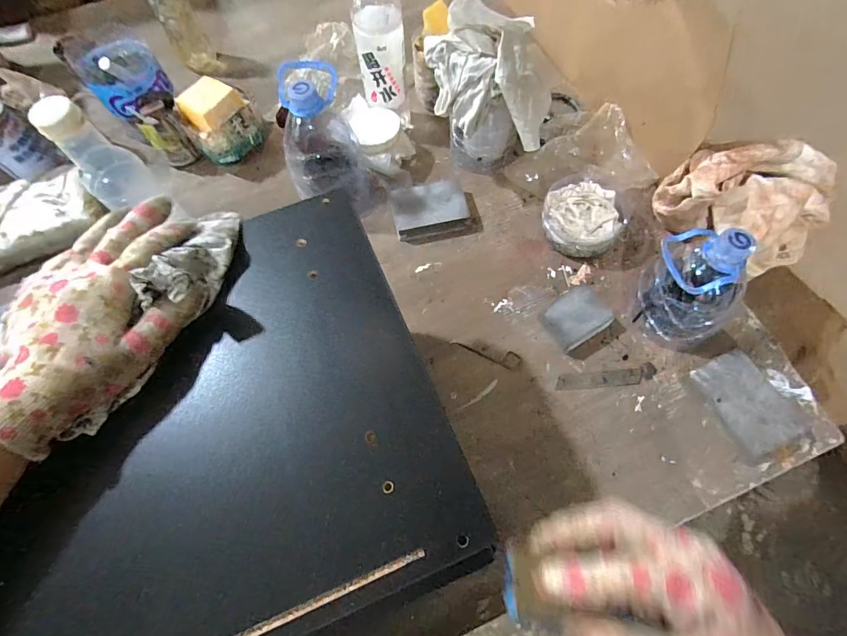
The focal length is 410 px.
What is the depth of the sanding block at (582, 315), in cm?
48.9
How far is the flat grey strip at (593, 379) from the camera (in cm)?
47.0
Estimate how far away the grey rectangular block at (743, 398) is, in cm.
43.8
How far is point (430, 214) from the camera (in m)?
0.556
